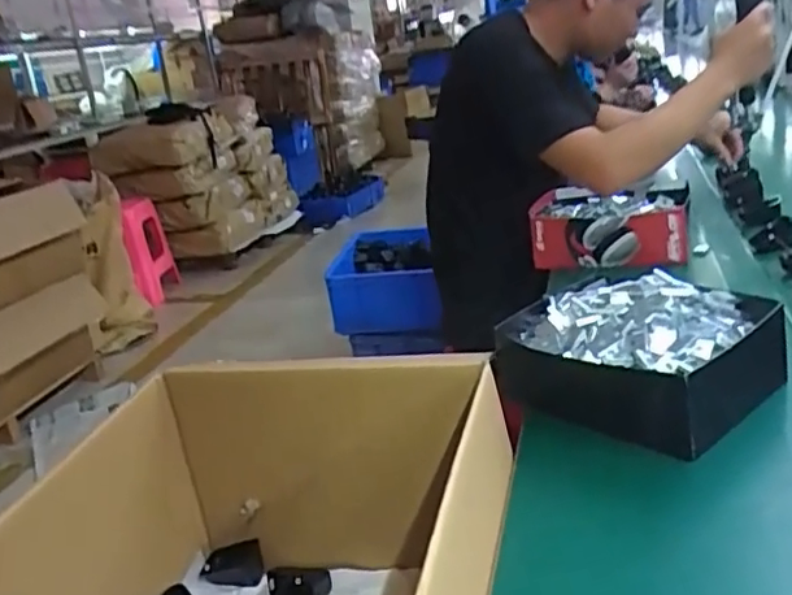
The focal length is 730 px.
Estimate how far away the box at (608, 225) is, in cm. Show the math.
Endpoints: (530, 229), (688, 221)
Actual span ≈ 26.5 cm
Apparent span = √((688 − 530)² + (229 − 221)²) = 158 px
Depth = focal length × actual span / apparent span = 730 × 26.5 / 158 = 122.4 cm
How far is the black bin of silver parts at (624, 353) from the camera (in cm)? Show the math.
Endpoints: (503, 322), (773, 393)
Actual span ≈ 28.6 cm
Apparent span = √((773 − 503)² + (393 − 322)²) = 279 px
Depth = focal length × actual span / apparent span = 730 × 28.6 / 279 = 74.8 cm
